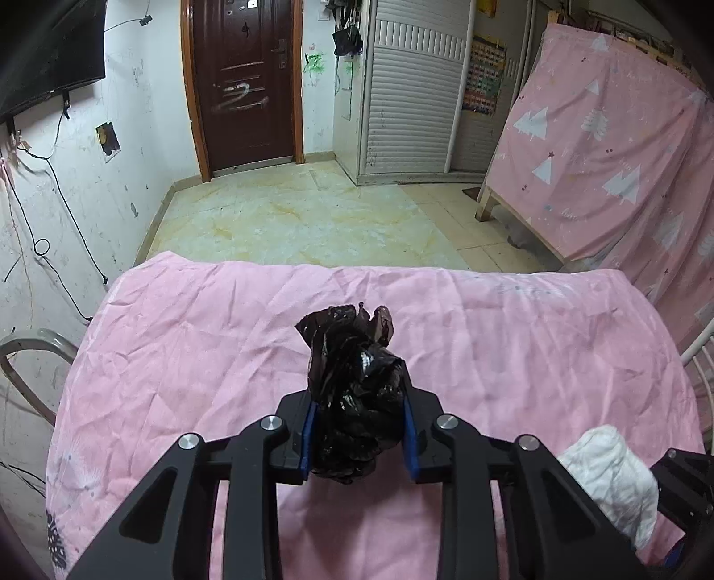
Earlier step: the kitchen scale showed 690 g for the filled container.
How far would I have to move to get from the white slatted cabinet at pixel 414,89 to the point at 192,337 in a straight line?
The distance is about 1.94 m.
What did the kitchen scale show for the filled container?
690 g
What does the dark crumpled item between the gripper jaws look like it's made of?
Thin, shiny plastic
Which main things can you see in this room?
There is a pink-covered table, a black plastic bag in a gripper, a white cloth, a brown door, a cabinet and a wall-mounted screen.
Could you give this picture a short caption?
Gripper holding a black bag over pink cloth
